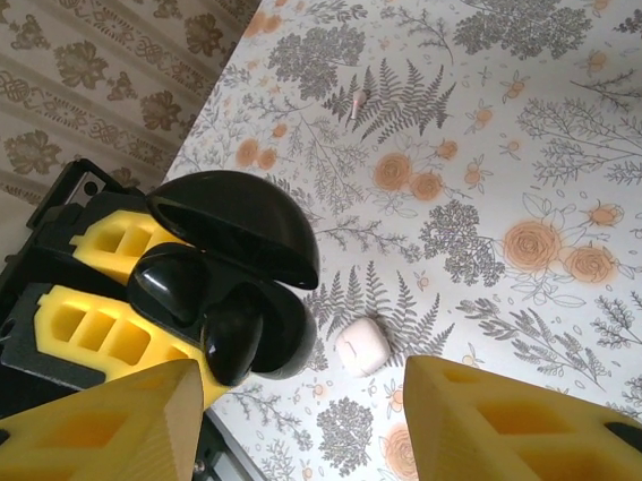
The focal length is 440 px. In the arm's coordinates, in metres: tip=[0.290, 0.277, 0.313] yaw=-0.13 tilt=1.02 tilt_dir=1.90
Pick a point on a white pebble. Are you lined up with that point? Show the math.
White pebble: at (364, 345)
Where the gripper would land, going straight down: (543, 398)
Error right in the picture ~ -0.128 m
Error up in the picture ~ 0.047 m
Picture right, in the arm's axes = (cos(yaw), sin(yaw)) = (cos(-0.13), sin(-0.13)) = (0.992, -0.130)
Picture up, in the arm's axes = (-sin(yaw), cos(yaw)) = (0.130, 0.992)
Move = error right * picture right + error up * picture up = -0.128 * (0.992, -0.130) + 0.047 * (0.130, 0.992) = (-0.121, 0.063) m
New position = tip + move = (0.290, 0.277) + (-0.121, 0.063) = (0.169, 0.340) m
Length of the move = sqrt((-0.121)**2 + 0.063**2) = 0.136 m
Lined up (within 0.02 m)? 0.136 >= 0.02, so no
